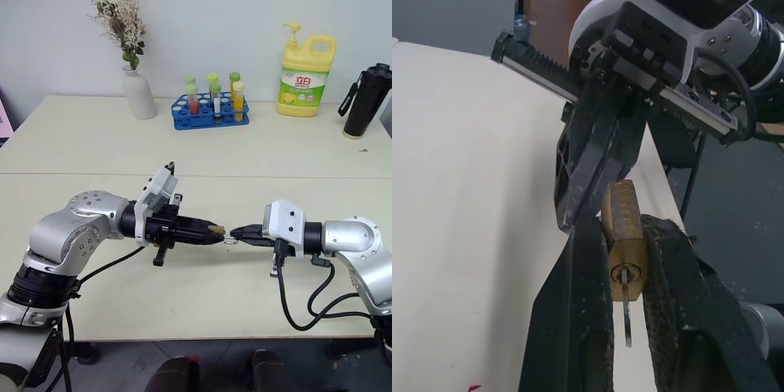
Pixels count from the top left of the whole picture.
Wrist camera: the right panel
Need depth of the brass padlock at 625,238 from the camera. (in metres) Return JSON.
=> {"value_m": 0.083}
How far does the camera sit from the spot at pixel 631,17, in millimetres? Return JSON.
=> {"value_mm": 134}
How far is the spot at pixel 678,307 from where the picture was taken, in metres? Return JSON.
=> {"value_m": 0.061}
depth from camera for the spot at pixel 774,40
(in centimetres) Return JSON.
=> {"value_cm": 24.4}
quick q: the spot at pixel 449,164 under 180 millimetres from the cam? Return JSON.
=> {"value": false}
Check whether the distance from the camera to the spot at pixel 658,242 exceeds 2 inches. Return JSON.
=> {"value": true}
